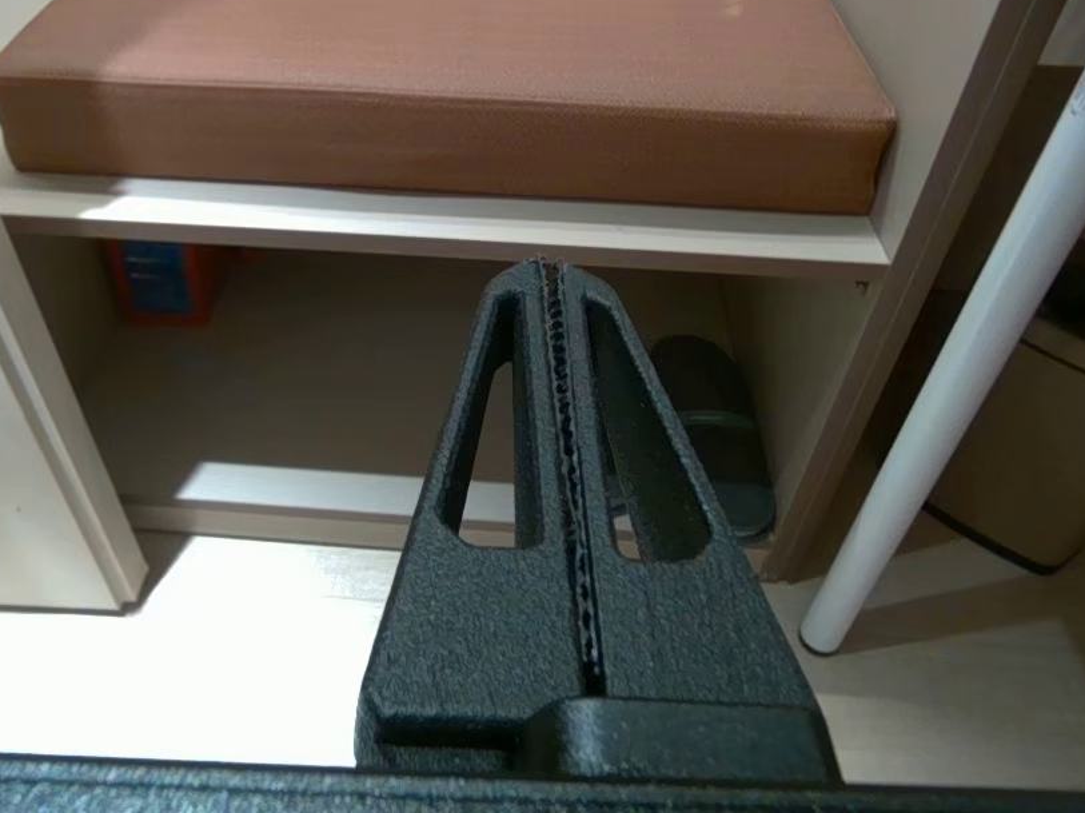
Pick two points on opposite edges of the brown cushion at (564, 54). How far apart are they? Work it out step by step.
Real size ≈ 65.8 cm
Opposite edges: (27, 26), (872, 71)
Size in pixels = √((872 - 27)² + (71 - 26)²) = 846 px
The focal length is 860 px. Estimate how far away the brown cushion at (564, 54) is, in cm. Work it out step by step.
Distance from the camera = focal length · real size / size in pixels = 860 · 65.8 / 846 = 66.9 cm
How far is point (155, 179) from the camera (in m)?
0.69
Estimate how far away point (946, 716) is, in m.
0.80
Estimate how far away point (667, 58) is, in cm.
65.3
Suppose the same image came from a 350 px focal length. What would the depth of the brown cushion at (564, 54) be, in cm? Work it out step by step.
Distance from the camera = focal length · real size / size in pixels = 350 · 65.8 / 846 = 27.2 cm
